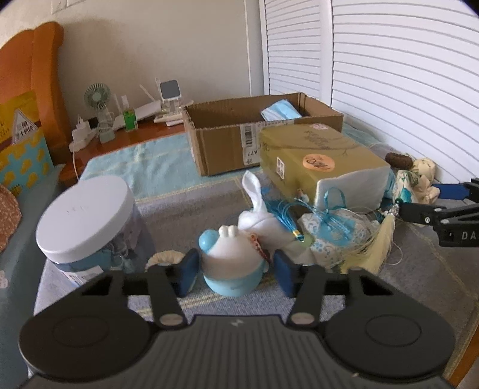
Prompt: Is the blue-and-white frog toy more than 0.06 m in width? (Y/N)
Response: N.

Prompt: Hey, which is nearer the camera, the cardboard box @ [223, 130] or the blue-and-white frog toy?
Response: The blue-and-white frog toy.

